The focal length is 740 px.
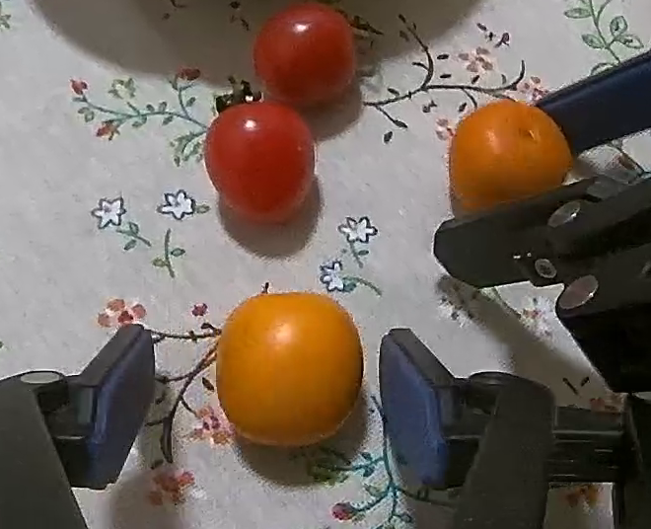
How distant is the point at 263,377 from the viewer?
0.144 metres

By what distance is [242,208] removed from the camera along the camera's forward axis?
0.175m

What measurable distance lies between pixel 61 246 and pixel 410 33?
12.1 centimetres

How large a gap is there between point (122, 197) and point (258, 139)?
4.4 cm

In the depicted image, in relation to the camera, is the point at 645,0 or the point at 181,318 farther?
the point at 645,0

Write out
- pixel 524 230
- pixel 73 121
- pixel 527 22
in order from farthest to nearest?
pixel 527 22 → pixel 73 121 → pixel 524 230

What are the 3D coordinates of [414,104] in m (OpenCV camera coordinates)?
(0.026, -0.046, 0.208)

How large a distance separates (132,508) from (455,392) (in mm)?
85

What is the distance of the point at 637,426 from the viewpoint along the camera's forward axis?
0.091 meters

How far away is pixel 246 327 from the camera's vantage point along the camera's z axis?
147 mm

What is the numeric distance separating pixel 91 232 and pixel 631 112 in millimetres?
140

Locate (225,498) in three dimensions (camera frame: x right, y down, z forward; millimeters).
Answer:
(-22, 53, 159)

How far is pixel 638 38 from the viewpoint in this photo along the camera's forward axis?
21.9 centimetres

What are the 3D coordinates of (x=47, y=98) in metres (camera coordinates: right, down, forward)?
(-0.082, -0.048, 0.203)

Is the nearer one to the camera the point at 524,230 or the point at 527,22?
the point at 524,230

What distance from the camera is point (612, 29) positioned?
221 millimetres

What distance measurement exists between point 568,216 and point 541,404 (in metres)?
0.043

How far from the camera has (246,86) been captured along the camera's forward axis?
207 millimetres

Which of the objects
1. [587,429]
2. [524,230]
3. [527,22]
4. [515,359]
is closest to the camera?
[587,429]

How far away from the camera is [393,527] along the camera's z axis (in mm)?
157

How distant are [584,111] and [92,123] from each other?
0.134 m

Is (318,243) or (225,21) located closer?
(318,243)

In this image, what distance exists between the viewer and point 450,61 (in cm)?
21.5
